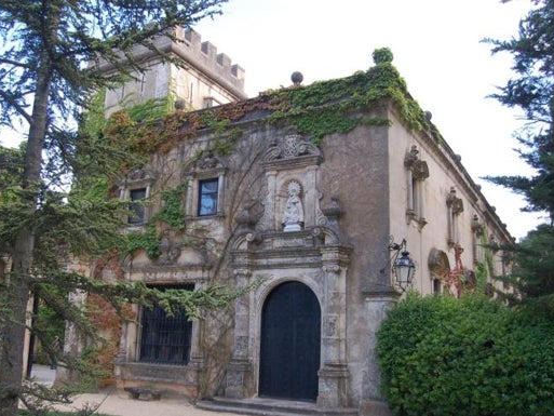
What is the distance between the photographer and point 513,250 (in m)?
9.43

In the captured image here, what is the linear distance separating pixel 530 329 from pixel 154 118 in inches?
435

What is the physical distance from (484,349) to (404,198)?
14.0ft

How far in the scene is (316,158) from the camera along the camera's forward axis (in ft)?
43.1

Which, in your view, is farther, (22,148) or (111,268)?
(111,268)

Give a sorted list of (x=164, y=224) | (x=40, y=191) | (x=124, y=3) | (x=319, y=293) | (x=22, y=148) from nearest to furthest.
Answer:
1. (x=40, y=191)
2. (x=124, y=3)
3. (x=22, y=148)
4. (x=319, y=293)
5. (x=164, y=224)

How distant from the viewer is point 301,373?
1224 centimetres

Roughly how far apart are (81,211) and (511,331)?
742cm

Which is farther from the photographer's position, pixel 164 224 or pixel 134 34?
pixel 164 224

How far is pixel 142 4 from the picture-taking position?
291 inches

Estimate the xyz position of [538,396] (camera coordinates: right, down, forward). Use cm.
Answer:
(407, 293, 918)

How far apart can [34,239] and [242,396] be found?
22.2 feet

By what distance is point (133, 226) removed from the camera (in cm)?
1539

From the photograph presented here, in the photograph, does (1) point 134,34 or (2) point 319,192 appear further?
(2) point 319,192

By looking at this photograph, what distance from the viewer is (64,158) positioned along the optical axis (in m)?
7.57

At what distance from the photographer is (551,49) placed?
1004 centimetres

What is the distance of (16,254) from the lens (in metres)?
6.71

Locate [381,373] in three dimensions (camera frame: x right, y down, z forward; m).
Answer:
(2.01, 3.17, 11.23)

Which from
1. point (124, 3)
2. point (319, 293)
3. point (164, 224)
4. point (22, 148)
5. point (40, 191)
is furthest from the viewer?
point (164, 224)

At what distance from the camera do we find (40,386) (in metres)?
6.40

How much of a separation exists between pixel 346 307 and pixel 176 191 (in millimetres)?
5515

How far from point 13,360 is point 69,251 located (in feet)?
5.46

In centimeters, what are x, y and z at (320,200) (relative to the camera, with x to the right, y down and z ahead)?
(96, -17, 1298)
